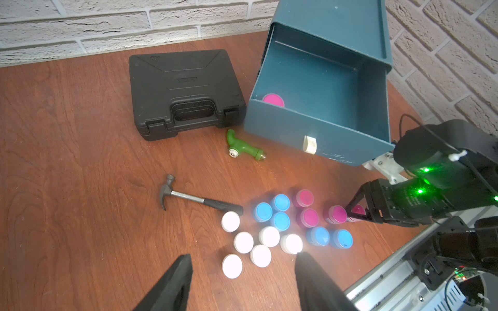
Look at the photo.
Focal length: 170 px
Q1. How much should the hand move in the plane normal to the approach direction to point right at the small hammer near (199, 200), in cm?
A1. Move 9.2 cm to the left and 14.1 cm down.

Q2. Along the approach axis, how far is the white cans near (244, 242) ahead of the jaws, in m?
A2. About 0.155 m along the axis.

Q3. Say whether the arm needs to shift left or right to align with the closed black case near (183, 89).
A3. Should be left.

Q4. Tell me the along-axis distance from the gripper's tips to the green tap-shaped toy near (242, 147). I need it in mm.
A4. About 308 mm.

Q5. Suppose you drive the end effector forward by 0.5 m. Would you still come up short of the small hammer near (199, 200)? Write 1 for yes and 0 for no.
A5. 0

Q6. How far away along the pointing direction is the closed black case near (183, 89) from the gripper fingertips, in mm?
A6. 348 mm in the pointing direction.

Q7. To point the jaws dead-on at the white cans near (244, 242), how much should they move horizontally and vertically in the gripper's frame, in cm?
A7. Aligning the claw with the white cans near (244, 242) in the tool frame takes 0.2 cm to the left and 17.7 cm down.

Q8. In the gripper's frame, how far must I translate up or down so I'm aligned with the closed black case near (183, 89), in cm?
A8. It's 4.6 cm up in the gripper's frame.

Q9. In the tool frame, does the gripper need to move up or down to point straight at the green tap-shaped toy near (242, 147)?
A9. Shift down.

